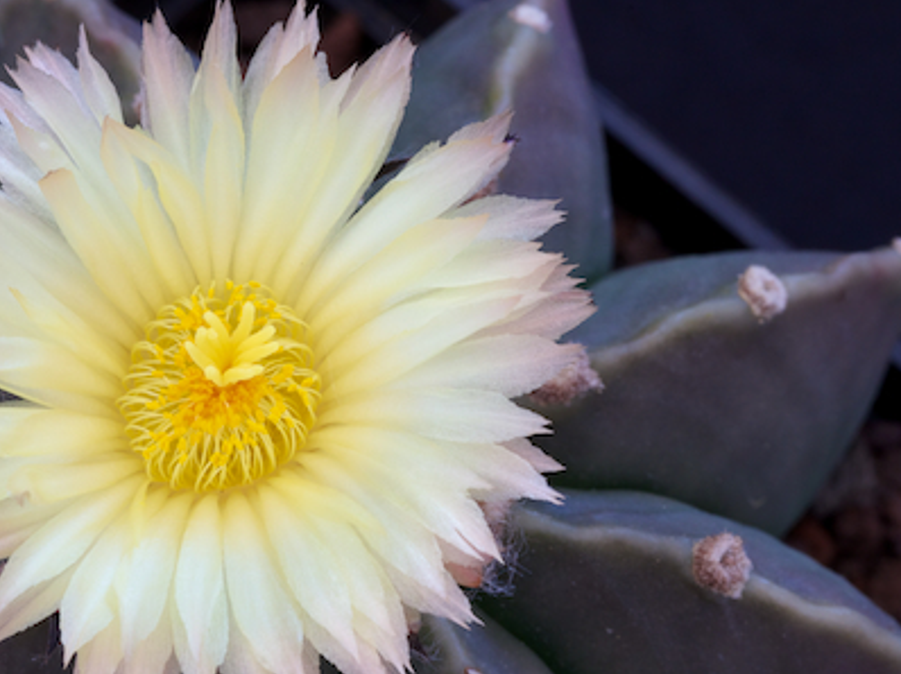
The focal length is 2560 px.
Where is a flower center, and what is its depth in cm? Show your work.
Position in the image: (220, 390)
Edge pixels: (166, 482), (272, 299)
Apparent span = sqrt((272 - 166)**2 + (482 - 299)**2) = 211 px
True span ~ 1.5 cm
Distance = focal length * true span / apparent span = 2560 * 1.5 / 211 = 18.2 cm
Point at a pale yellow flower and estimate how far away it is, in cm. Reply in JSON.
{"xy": [227, 369], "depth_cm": 17.7}
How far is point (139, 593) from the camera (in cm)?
16.9
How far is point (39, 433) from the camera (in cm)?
17.4
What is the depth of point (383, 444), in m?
0.173
